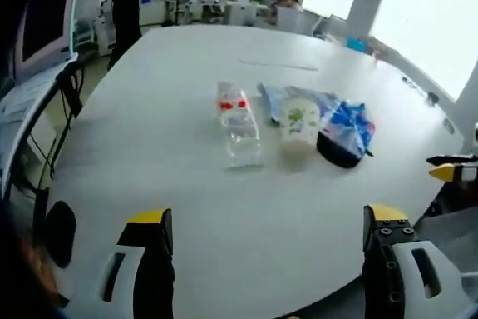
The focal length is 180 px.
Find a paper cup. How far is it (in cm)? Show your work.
Pixel: (299, 117)
Edges: (300, 98), (300, 152)
Span in pixels = 152 - 98 = 54 px
Physical span ≈ 8.4 cm
Depth = focal length · physical span / span in pixels = 180 · 8.4 / 54 = 28.0 cm
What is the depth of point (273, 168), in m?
0.262
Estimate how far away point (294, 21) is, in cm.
149.2
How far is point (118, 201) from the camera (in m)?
0.166
